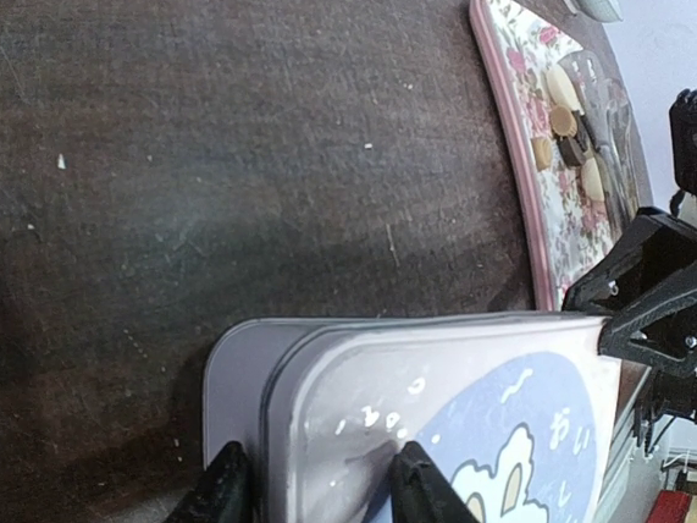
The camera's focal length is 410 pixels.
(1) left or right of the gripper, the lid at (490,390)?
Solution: Right.
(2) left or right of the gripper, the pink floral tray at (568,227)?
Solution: Right.
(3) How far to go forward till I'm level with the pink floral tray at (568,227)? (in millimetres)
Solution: 184 millimetres.
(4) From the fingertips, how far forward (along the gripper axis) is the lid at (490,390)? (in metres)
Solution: 0.02 metres.
